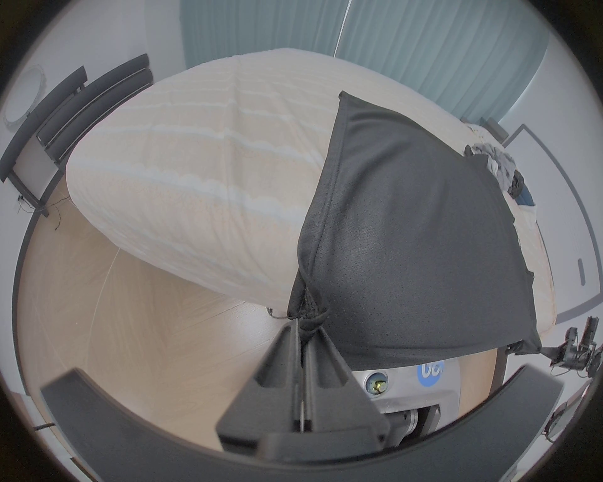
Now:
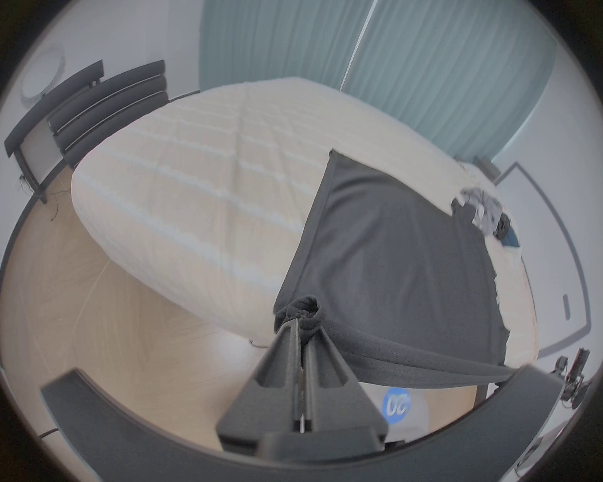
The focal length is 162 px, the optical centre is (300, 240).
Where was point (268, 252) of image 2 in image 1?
[284, 182]
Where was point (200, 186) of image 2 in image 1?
[200, 133]
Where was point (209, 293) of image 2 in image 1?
[216, 236]
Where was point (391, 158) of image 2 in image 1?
[399, 108]
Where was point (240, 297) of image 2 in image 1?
[255, 234]
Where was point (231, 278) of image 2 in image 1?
[242, 213]
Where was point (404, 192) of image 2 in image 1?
[420, 136]
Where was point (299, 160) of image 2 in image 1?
[305, 105]
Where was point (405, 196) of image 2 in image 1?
[421, 139]
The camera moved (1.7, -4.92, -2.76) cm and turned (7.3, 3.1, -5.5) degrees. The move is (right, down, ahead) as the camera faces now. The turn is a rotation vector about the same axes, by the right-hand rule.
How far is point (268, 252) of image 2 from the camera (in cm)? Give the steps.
Match in image 1: (284, 182)
Lens distortion: small
With the camera's turn undone = (284, 182) rotated by (-7.3, -3.1, 5.5) degrees = (280, 202)
Disparity in y = 202 - 252 = -50 px
Pixels from centre = 202 - 240 = -38 px
Depth = (focal length * move down - pixels from centre * move ahead) / disparity = (162 * (-4.92) - (-38) * (-2.76)) / (-50) = (-797.04 - 104.88) / (-50) = -901.92 / (-50) = 18.0 cm
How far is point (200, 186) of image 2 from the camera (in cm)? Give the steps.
Match in image 1: (200, 133)
Lens distortion: too large to triangulate
Depth ~ 19.4 cm
